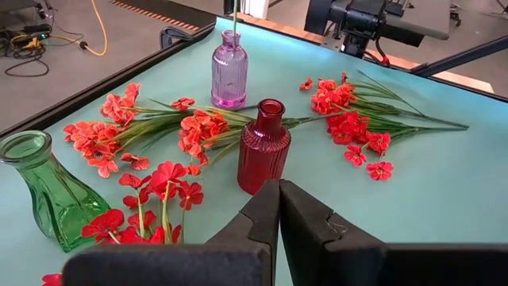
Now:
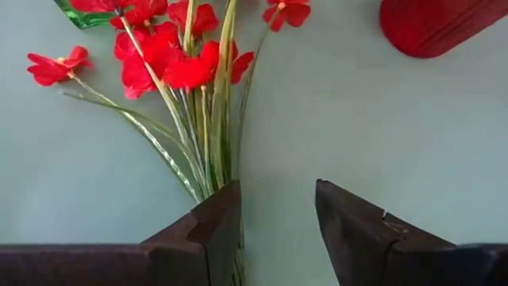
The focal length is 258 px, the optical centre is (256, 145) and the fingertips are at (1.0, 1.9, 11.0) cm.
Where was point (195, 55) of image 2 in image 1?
[148, 237]
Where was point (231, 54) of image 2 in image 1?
[169, 229]
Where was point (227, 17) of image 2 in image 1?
[163, 214]
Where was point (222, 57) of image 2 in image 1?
[166, 232]
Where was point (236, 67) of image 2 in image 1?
[173, 235]
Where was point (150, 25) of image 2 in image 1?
[117, 232]
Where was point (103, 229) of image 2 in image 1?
out of view
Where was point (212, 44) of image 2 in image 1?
[159, 228]
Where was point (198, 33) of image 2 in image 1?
[146, 226]
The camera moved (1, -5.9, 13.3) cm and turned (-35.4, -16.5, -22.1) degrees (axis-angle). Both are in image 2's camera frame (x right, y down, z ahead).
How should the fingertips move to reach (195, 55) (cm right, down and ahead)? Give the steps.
Same point in image 1: (148, 237)
Lens distortion: small
Corrected for the turn = (148, 237) rotated by (35.4, 16.5, 22.1) degrees = (233, 43)
Shift in x = 233 - 195 = 38 px
Pixels from centre = 233 - 256 = -23 px
Depth = (focal length · move right - pixels from centre · move ahead) / shift = (258 · 1 - (-23) · 13.3) / 38 = (258 - (-305.9)) / 38 = 563.9 / 38 = 14.8 cm
Right of the camera = (x - centre x) · depth / focal length = (195 - 256) · 14.8 / 258 = -3.5 cm
Down from the camera = (y - centre y) · depth / focal length = (55 - 145) · 14.8 / 258 = -5.2 cm
Offset = (right, down, depth) - fingertips = (-3.5, -5.2, 14.8) - (1.0, 1.9, 11.0) = (-4.5, -7.1, 3.8) cm
Between the fingers? no
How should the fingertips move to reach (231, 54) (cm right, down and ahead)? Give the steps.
Same point in image 1: (169, 229)
Lens distortion: small
Corrected for the turn = (169, 229) rotated by (35.4, 16.5, 22.1) degrees = (253, 43)
Shift in x = 253 - 231 = 22 px
Pixels from centre = 253 - 256 = -3 px
Depth = (focal length · move right - pixels from centre · move ahead) / shift = (258 · 1 - (-3) · 13.3) / 22 = (258 - (-39.9)) / 22 = 297.9 / 22 = 13.5 cm
Right of the camera = (x - centre x) · depth / focal length = (231 - 256) · 13.5 / 258 = -1.3 cm
Down from the camera = (y - centre y) · depth / focal length = (54 - 145) · 13.5 / 258 = -4.8 cm
Offset = (right, down, depth) - fingertips = (-1.3, -4.8, 13.5) - (1.0, 1.9, 11.0) = (-2.3, -6.7, 2.5) cm
Between the fingers? no
